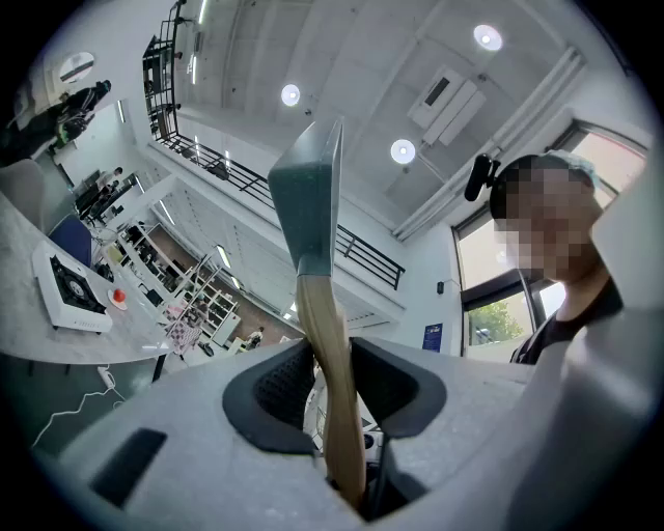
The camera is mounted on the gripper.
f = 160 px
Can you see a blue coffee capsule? nope
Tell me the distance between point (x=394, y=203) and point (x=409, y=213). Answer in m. 0.5 m
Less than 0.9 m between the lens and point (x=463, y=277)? nope
